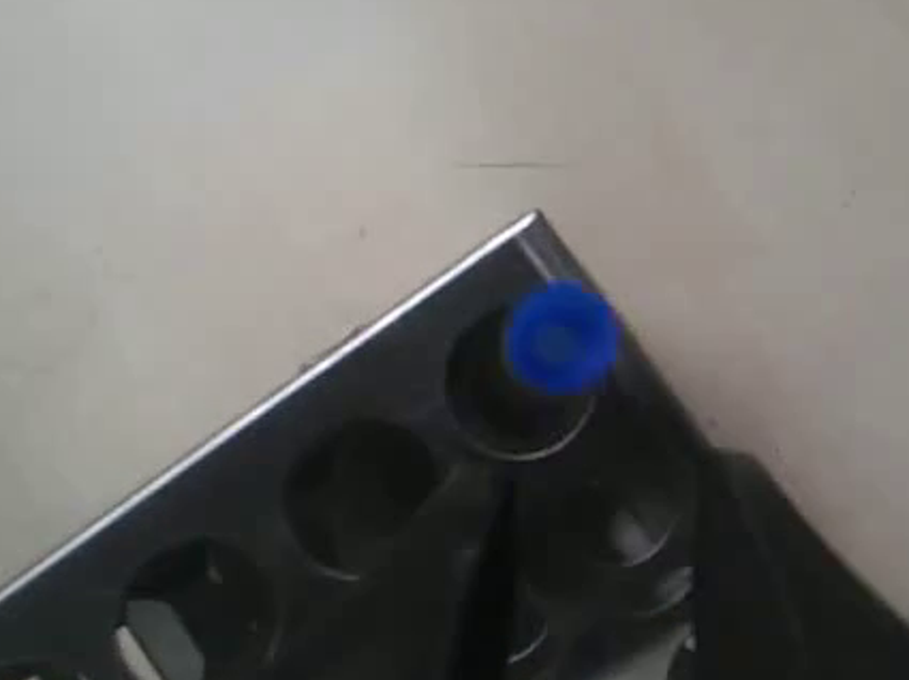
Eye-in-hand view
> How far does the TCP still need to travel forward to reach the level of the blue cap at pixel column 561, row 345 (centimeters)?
2.0 centimeters.
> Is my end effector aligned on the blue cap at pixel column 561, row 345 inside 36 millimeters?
Yes
